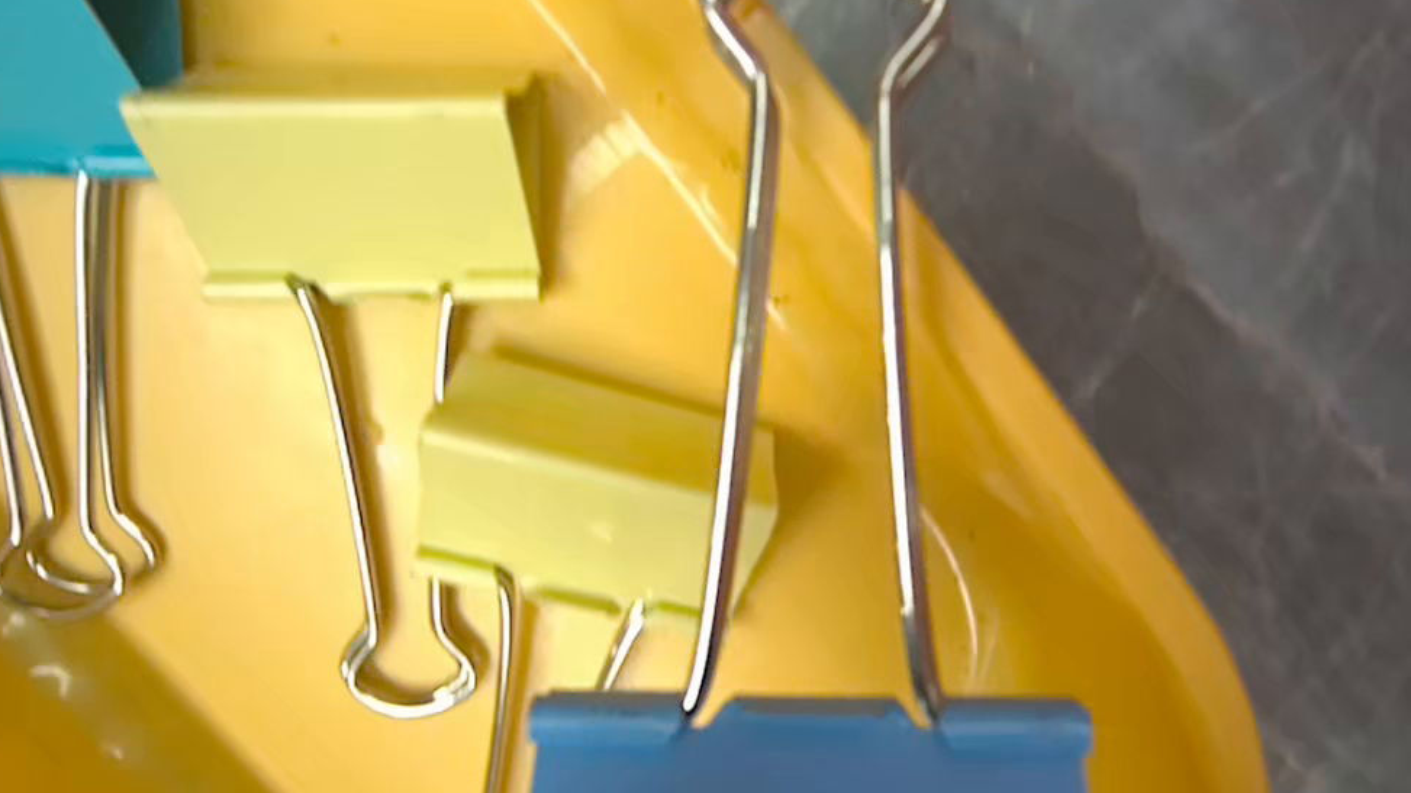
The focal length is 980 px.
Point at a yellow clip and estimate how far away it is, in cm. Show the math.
Location: (356, 183)
Edges: (162, 182), (532, 186)
Apparent span = sqrt((532 - 162)^2 + (186 - 182)^2) = 370 px
True span ≈ 5.1 cm
Depth = focal length * true span / apparent span = 980 * 5.1 / 370 = 13.5 cm
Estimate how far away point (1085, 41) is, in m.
0.159
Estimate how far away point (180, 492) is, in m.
0.162
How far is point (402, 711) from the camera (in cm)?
16.7
